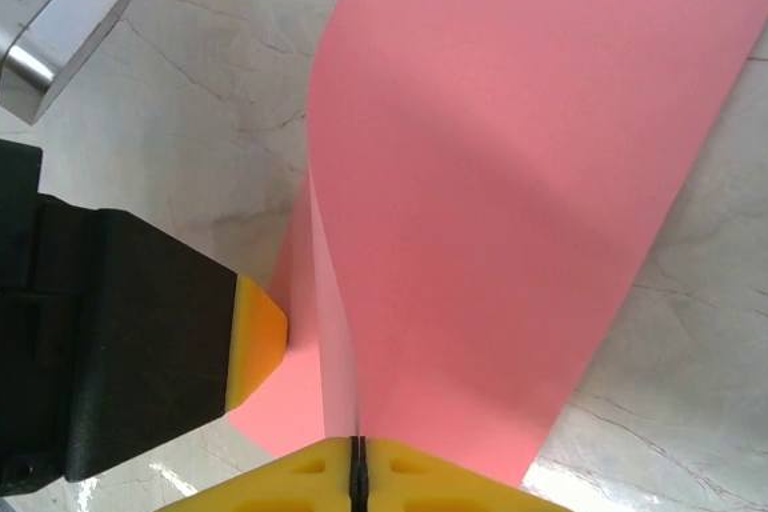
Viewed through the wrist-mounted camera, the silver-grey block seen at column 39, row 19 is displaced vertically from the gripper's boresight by 0.071 metres up.
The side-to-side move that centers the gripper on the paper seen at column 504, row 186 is 0.038 metres right.
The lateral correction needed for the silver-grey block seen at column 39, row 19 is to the left.
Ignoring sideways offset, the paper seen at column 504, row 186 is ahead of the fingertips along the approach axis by 0.064 metres.
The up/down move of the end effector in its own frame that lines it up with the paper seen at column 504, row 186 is 0.031 metres up.
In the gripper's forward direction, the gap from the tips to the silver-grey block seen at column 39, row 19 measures 0.055 metres.
